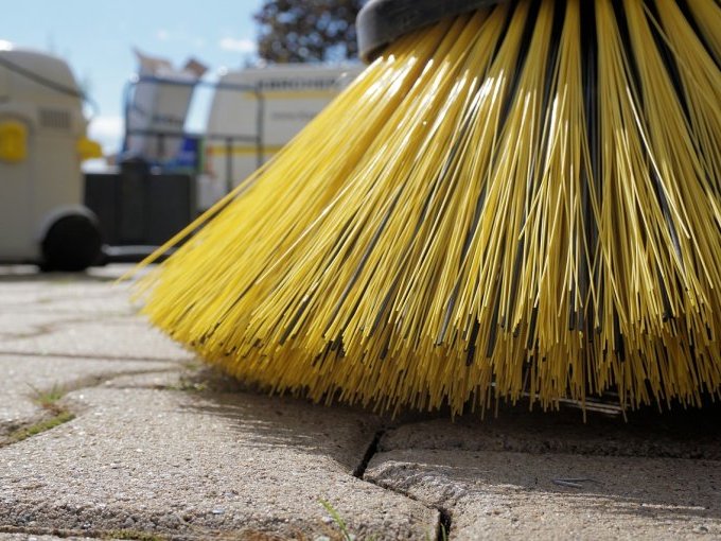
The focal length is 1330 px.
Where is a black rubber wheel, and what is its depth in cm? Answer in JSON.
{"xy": [72, 243], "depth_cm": 478.5}
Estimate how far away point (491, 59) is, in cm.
272.9
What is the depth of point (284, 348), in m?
2.672
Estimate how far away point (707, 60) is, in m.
2.667
